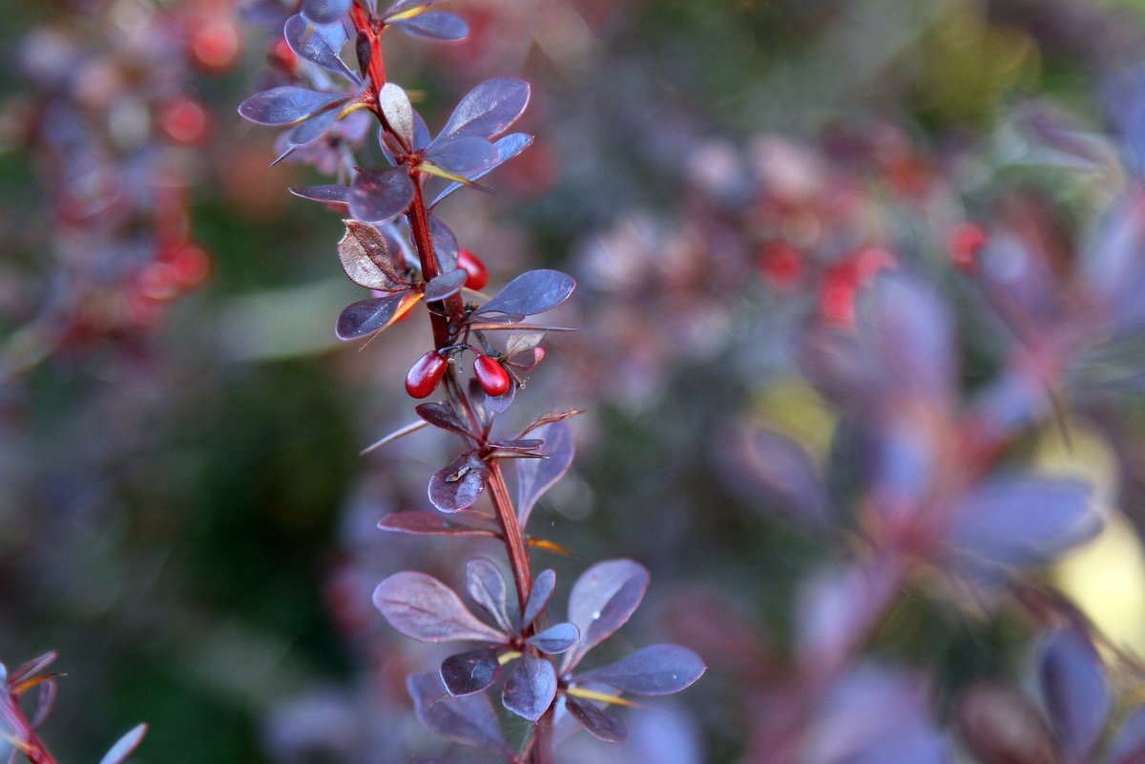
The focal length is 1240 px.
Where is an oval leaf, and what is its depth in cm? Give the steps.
Location: (428, 609)
Edge pixels: (377, 587), (504, 641)
Size in pixels = √((504 − 377)² + (641 − 587)²) = 138 px
Actual size ≈ 2.2 cm
Distance from the camera = focal length × actual size ÷ size in pixels = 1240 × 2.2 ÷ 138 = 19.8 cm
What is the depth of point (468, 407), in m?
0.197
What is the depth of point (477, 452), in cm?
19.3
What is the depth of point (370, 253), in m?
0.190
